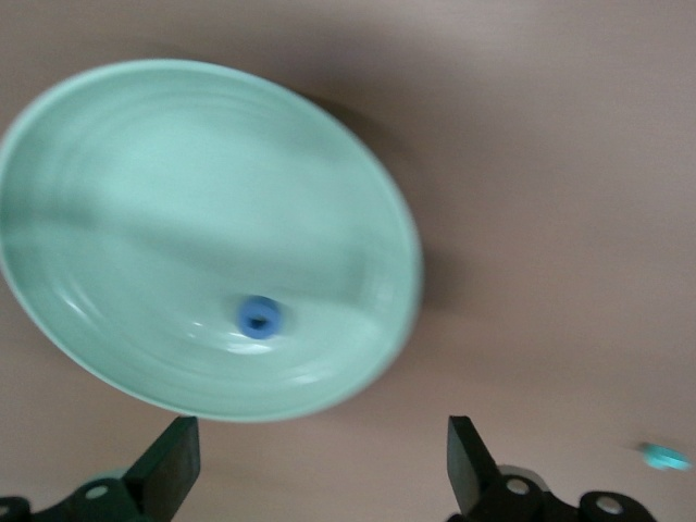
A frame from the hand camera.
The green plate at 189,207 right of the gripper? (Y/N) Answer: N
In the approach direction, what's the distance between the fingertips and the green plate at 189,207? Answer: 5.2 cm.
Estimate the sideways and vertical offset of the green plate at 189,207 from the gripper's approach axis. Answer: 7.0 cm left, then 8.7 cm up.
